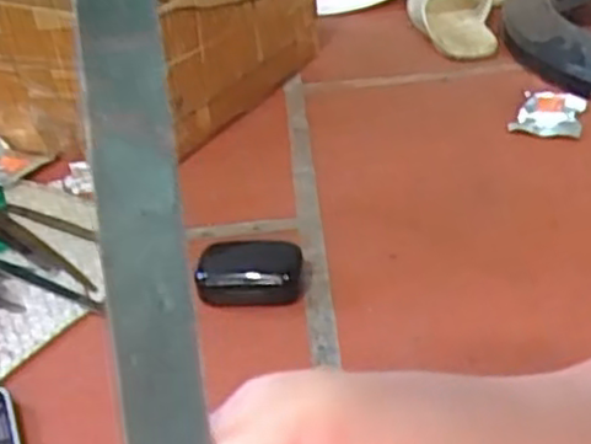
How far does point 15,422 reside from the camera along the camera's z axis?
54.8cm

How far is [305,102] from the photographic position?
2.966ft

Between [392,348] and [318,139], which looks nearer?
[392,348]

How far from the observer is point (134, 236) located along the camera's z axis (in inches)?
5.81

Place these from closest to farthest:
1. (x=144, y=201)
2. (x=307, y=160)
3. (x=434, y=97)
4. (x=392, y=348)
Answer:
(x=144, y=201), (x=392, y=348), (x=307, y=160), (x=434, y=97)

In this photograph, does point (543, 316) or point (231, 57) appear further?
point (231, 57)

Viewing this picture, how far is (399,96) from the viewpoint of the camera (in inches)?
36.16

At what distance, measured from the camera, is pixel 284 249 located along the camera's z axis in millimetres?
633

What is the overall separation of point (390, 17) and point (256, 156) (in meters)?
0.388

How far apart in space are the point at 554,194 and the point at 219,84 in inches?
13.25

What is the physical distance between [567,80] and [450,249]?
12.28 inches

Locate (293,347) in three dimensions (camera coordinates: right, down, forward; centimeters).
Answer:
(-0.1, 8.8, 59.9)

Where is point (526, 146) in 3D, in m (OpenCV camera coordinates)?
(0.219, -0.071, 0.783)

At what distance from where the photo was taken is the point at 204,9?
76.9 cm

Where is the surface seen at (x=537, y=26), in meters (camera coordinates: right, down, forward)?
(0.293, -0.237, 0.995)

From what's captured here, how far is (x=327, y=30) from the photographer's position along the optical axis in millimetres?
1075

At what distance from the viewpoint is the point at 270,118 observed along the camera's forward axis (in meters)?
0.879

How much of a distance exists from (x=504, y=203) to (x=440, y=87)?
0.258m

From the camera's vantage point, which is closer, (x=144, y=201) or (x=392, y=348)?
(x=144, y=201)

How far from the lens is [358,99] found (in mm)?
912

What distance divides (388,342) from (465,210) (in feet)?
0.575

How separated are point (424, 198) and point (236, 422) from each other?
0.601m

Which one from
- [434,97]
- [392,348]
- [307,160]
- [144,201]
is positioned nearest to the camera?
[144,201]
